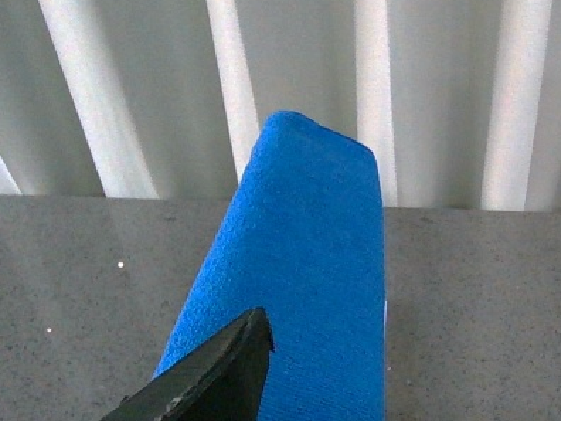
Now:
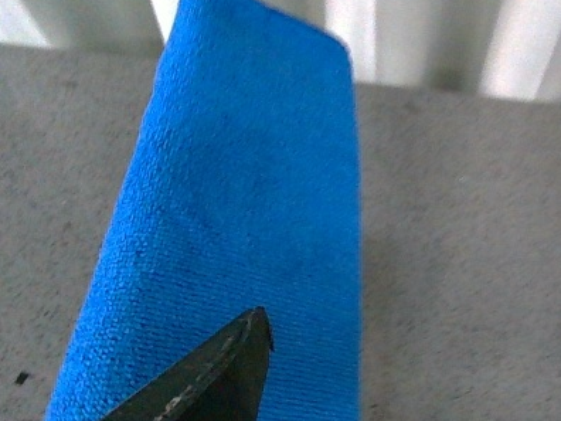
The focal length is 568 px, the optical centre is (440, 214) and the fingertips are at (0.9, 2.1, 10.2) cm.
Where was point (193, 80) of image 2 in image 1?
[269, 164]
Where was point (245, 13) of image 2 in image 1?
[306, 127]
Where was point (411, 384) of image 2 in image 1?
[432, 398]
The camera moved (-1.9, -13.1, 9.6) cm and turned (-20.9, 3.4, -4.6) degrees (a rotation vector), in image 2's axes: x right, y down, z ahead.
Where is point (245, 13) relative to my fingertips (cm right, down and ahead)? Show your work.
In image 1: (306, 127)
Lens distortion: small
Without the rotation = (306, 127) rotated by (20.9, -3.4, 4.6) degrees = (266, -127)
Shift in y = -127 - 13 = -140 px
Pixels from centre = -127 - 214 = -341 px
Depth = (focal length * move down - pixels from centre * move ahead) / shift = (568 * (-13.1) - (-341) * 9.6) / (-140) = (-7440.8 - (-3273.6)) / (-140) = -4167.2 / (-140) = 29.8 cm
Right of the camera = (x - centre x) * depth / focal length = (245 - 440) * 29.8 / 568 = -10.2 cm
Down from the camera = (y - centre y) * depth / focal length = (13 - 214) * 29.8 / 568 = -10.5 cm
From the fingertips = (right, down, depth) - fingertips = (-10.2, -10.5, 29.8) - (0.9, 2.1, 10.2) = (-11.1, -12.6, 19.6) cm
If I closed now, would that point be between the fingertips? no
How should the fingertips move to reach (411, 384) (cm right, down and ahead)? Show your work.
In image 1: (432, 398)
Lens distortion: small
Without the rotation = (432, 398) rotated by (20.9, -3.4, 4.6) degrees = (393, 183)
Shift in y = 183 - 384 = -201 px
Pixels from centre = 183 - 214 = -31 px
Depth = (focal length * move down - pixels from centre * move ahead) / shift = (568 * (-13.1) - (-31) * 9.6) / (-201) = (-7440.8 - (-297.6)) / (-201) = -7143.2 / (-201) = 35.5 cm
Right of the camera = (x - centre x) * depth / focal length = (411 - 440) * 35.5 / 568 = -1.8 cm
Down from the camera = (y - centre y) * depth / focal length = (384 - 214) * 35.5 / 568 = 10.6 cm
From the fingertips = (right, down, depth) - fingertips = (-1.8, 10.6, 35.5) - (0.9, 2.1, 10.2) = (-2.7, 8.5, 25.3) cm
If I closed now, would that point be between the fingertips? no
